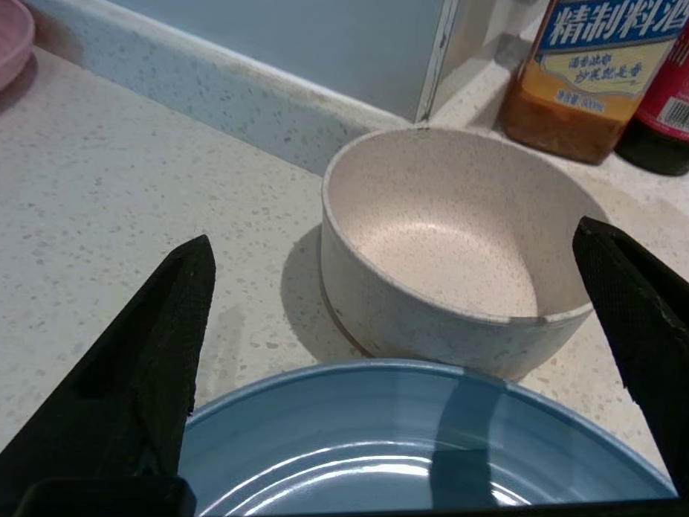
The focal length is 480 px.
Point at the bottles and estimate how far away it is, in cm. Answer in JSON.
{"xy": [598, 68], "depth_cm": 28.2}
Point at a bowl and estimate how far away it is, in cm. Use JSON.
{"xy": [450, 252], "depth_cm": 23.4}
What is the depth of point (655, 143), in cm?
31.7
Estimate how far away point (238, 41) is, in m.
0.26
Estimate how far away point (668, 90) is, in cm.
29.8
